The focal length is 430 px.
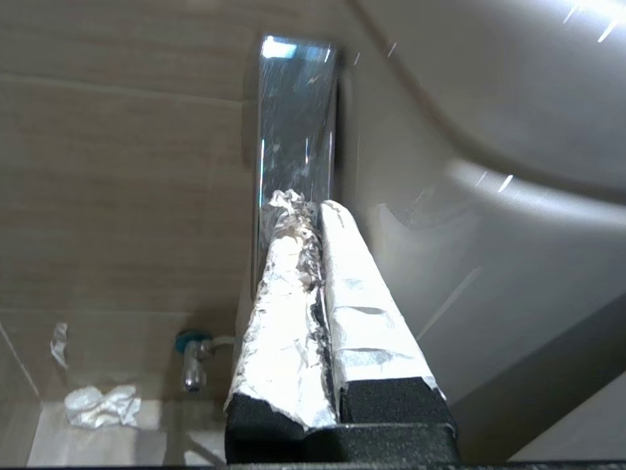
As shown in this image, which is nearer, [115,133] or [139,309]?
[115,133]

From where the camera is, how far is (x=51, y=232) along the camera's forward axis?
40.6 cm

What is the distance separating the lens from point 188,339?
1.927 feet

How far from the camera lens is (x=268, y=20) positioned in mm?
305

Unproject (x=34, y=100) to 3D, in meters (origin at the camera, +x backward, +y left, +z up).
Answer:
(-0.308, 0.215, 0.104)

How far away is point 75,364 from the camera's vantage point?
1.952 ft

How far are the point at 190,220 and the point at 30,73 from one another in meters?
0.19

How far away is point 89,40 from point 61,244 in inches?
8.85

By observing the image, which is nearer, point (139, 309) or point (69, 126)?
point (69, 126)

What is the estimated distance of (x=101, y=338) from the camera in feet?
1.83

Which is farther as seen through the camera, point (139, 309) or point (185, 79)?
point (139, 309)

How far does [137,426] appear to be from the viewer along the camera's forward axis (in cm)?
70.5

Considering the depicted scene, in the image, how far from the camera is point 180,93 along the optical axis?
33.0 cm

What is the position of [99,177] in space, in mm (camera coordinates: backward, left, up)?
(-371, 195, 52)

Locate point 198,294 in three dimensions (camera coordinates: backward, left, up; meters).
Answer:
(-0.522, 0.144, -0.074)

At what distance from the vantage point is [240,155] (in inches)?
15.07

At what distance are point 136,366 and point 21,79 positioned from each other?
463mm

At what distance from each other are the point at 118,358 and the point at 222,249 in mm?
285

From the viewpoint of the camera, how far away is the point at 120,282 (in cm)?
48.2

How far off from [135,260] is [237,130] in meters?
0.20

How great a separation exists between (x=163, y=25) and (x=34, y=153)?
161 mm
